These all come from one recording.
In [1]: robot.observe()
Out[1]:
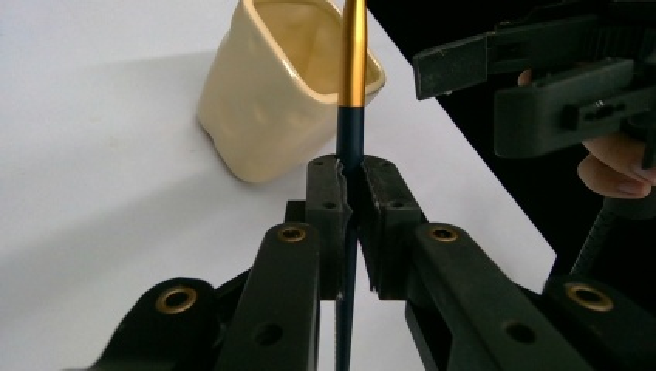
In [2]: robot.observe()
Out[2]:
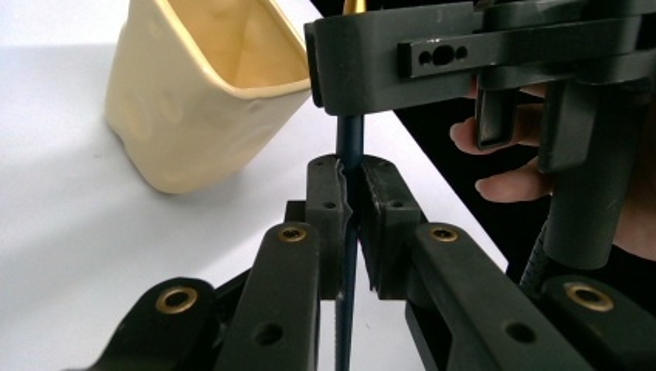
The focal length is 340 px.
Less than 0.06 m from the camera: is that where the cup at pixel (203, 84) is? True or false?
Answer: false
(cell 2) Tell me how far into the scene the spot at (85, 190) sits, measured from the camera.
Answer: 0.197 m
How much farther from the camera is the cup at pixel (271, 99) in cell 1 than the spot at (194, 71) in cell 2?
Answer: 0.045 m
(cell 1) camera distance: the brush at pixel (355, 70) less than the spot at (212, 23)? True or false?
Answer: true
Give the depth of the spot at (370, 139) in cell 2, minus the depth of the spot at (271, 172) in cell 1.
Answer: 0.169 m
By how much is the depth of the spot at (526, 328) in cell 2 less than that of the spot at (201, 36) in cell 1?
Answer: 0.256 m
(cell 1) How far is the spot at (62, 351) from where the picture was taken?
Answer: 0.165 m
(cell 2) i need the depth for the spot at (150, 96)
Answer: 0.174 m
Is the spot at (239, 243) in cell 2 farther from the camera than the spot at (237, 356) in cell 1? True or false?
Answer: true
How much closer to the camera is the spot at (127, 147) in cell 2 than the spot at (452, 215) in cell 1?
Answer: 0.183 m
